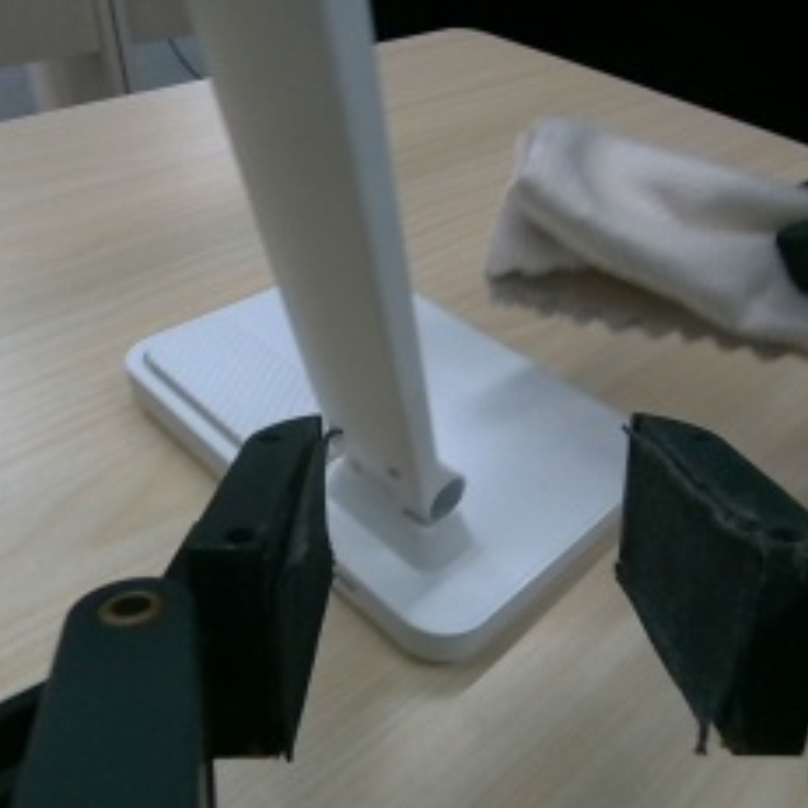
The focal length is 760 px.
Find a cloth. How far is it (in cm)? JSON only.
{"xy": [634, 236], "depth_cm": 22.9}
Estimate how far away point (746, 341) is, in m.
0.24
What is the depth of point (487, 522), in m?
0.23
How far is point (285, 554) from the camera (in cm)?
7.8
